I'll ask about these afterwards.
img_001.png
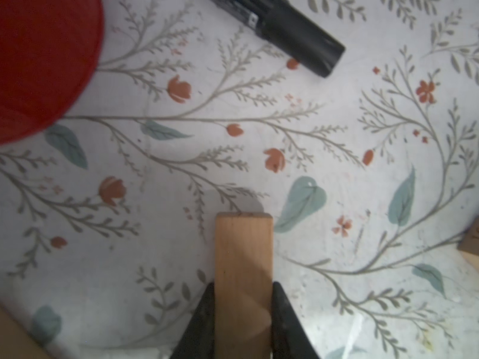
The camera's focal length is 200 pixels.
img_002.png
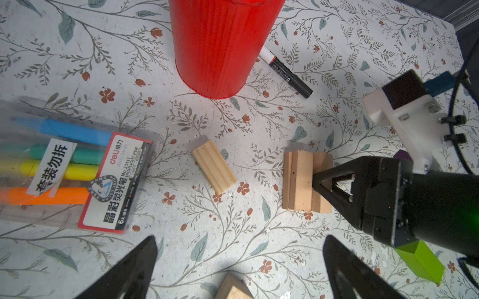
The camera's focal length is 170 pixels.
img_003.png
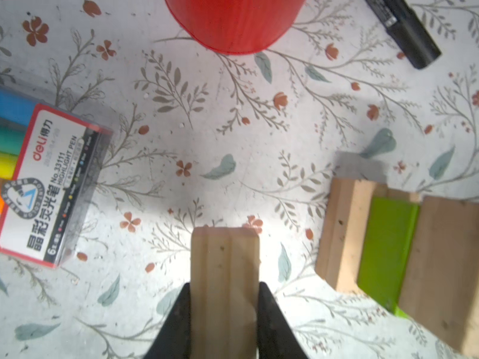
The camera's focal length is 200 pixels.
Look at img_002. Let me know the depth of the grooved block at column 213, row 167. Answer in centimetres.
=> About 21 cm.
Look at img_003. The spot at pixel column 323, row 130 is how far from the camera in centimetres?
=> About 17 cm.
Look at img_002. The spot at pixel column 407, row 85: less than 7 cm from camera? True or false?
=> False.
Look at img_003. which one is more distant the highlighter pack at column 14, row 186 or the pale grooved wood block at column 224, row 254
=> The highlighter pack.
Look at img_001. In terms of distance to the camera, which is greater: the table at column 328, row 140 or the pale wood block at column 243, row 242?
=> The table.
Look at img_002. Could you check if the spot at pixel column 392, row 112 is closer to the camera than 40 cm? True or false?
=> True.
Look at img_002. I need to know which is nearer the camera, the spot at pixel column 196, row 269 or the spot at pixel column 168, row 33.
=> The spot at pixel column 196, row 269.
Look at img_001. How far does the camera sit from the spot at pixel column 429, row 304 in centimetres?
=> About 11 cm.
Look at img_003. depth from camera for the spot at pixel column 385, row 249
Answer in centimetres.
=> About 13 cm.
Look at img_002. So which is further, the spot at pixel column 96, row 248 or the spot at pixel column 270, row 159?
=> The spot at pixel column 270, row 159.
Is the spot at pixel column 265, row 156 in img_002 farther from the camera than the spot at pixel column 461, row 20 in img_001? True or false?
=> True.
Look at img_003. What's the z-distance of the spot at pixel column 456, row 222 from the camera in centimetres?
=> About 10 cm.
